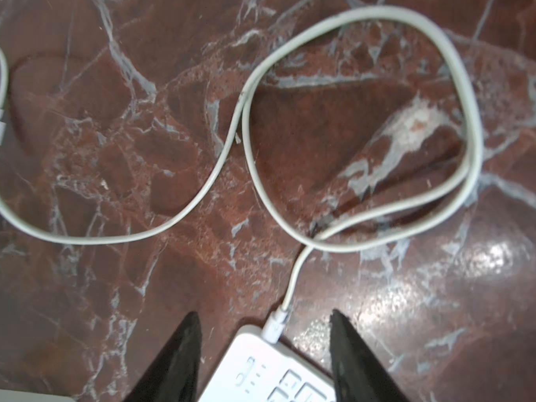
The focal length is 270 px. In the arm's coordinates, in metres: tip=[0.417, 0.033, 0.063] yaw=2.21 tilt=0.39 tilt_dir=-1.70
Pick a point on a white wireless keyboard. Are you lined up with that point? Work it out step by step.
White wireless keyboard: at (262, 375)
Spot straight below the gripper: (294, 248)
Error right in the image ≈ -0.017 m
Error up in the image ≈ -0.083 m
Image right, in the arm's axes = (cos(yaw), sin(yaw)) = (cos(2.21), sin(2.21)) = (-0.597, 0.803)
Image up, in the arm's axes = (-sin(yaw), cos(yaw)) = (-0.803, -0.597)
Move = error right · image right + error up · image up = -0.017 · (-0.597, 0.803) + (-0.083) · (-0.803, -0.597) = (0.077, 0.036) m
New position = tip + move = (0.417, 0.033) + (0.077, 0.036) = (0.494, 0.069) m
Length of the move = √(0.077² + 0.036²) = 0.085 m
Lined up (within 0.02 m)? 0.085 ≥ 0.02, so no
